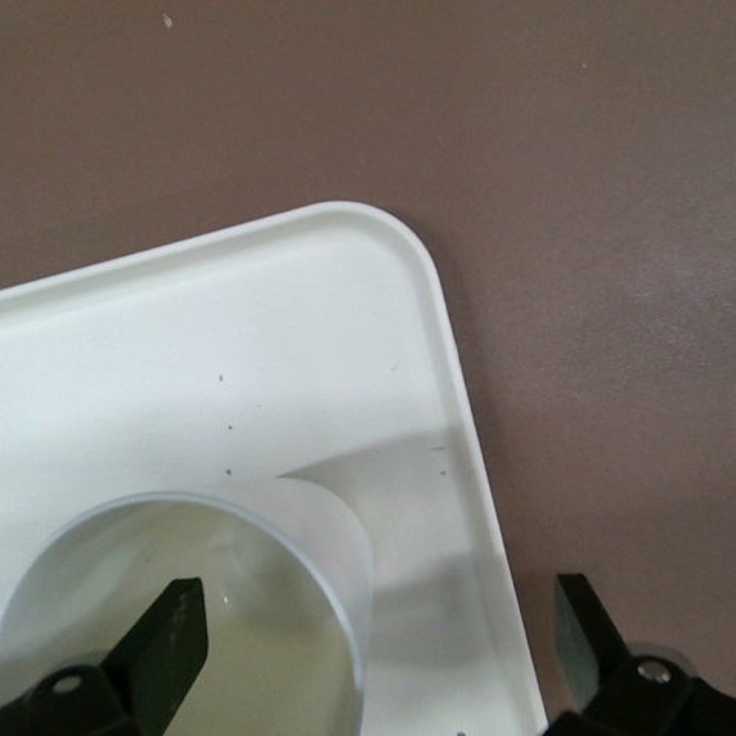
[INFO] range to the tray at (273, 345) from gripper tips (cm): 8.6
